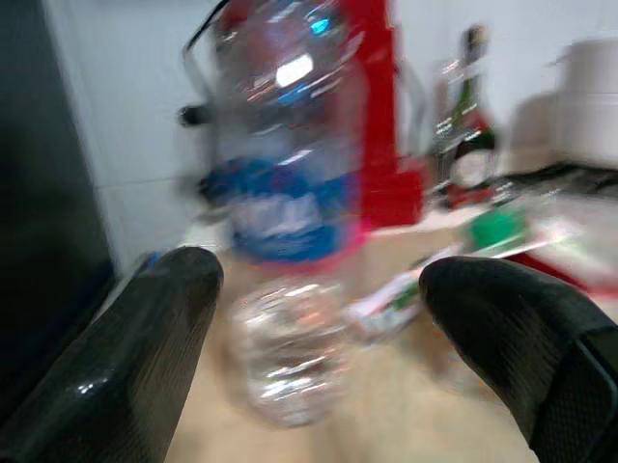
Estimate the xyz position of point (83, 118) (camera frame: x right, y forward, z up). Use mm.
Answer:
(-332, 569, 163)

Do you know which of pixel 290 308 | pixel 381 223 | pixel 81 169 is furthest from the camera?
pixel 81 169

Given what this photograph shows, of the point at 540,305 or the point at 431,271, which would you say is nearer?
the point at 540,305

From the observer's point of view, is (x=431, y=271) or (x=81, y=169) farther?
(x=81, y=169)

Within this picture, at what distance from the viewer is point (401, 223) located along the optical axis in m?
0.495

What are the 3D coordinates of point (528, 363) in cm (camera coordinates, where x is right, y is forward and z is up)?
(3.7, 6.8, -2.3)

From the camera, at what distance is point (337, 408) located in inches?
8.74

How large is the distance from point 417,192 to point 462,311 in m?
0.415

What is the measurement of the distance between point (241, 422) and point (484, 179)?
0.451m

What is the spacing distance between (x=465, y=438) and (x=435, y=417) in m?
0.019

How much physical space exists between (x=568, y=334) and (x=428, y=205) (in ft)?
1.656

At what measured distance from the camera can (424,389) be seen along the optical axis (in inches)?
9.03

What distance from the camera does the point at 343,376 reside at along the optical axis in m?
0.244

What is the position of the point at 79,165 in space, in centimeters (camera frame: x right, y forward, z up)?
(-34.2, 57.7, 9.6)

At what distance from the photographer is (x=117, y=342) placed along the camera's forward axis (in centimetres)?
5.8

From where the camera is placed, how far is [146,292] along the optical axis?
0.226 feet

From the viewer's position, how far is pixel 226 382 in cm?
24.5

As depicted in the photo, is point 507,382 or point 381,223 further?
point 381,223

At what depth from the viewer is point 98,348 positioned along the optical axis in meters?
0.057

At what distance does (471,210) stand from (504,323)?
482mm

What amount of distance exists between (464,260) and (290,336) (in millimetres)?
127

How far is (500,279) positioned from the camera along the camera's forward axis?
0.254 feet

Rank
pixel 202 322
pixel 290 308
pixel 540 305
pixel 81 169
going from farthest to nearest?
pixel 81 169 > pixel 290 308 > pixel 202 322 > pixel 540 305
